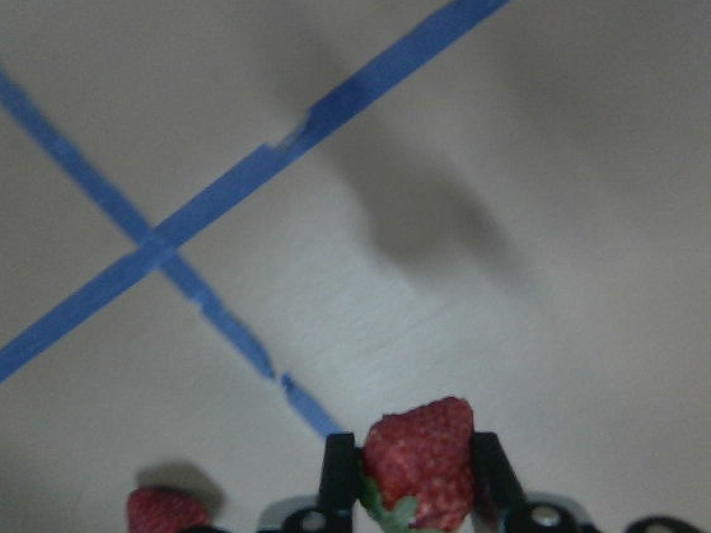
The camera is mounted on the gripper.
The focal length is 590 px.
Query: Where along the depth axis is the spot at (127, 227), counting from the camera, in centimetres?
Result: 19.7 centimetres
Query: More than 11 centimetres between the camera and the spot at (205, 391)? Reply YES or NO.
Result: YES
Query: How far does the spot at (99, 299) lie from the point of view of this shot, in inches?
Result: 8.3 inches
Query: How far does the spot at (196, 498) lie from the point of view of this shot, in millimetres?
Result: 246 millimetres
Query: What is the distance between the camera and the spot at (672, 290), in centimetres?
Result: 19.5 centimetres
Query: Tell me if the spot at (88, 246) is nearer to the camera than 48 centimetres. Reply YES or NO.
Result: YES
